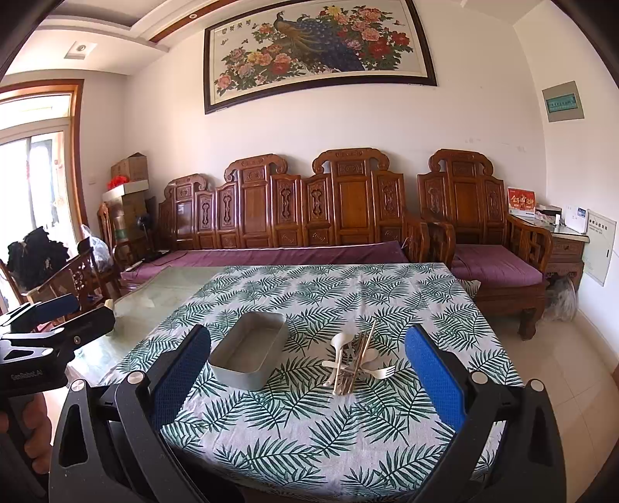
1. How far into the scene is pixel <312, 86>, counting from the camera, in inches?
53.0 in
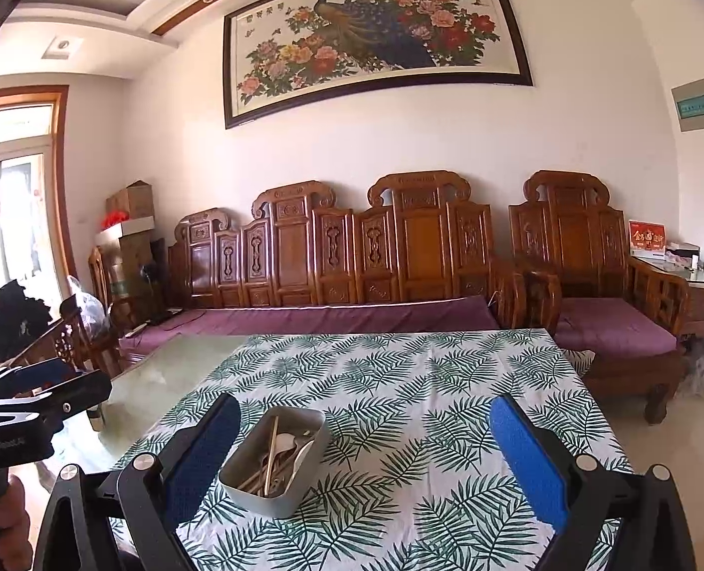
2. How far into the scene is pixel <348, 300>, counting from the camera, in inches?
62.5 in
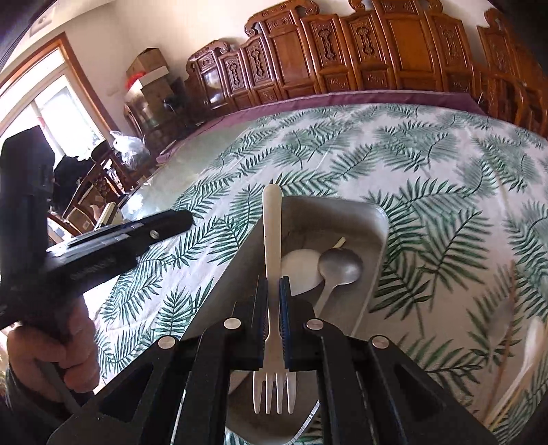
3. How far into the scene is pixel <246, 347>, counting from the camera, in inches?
2.8 in
